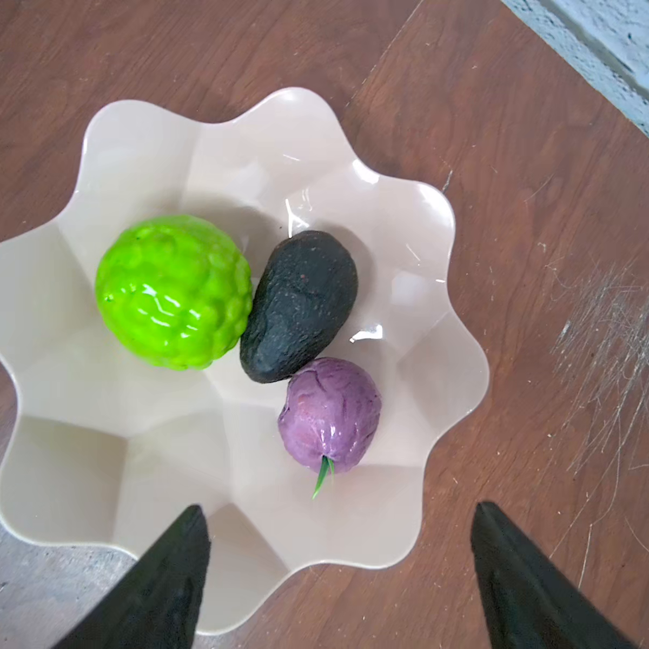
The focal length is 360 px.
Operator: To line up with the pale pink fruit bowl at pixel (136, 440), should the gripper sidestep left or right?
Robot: left
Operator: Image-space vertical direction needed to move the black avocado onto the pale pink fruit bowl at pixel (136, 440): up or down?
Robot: down
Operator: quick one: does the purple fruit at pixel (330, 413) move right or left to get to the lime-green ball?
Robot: left
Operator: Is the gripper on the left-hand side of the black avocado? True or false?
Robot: False
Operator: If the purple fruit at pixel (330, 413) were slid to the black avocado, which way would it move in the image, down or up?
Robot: up
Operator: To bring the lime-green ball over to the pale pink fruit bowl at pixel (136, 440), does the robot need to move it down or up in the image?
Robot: down
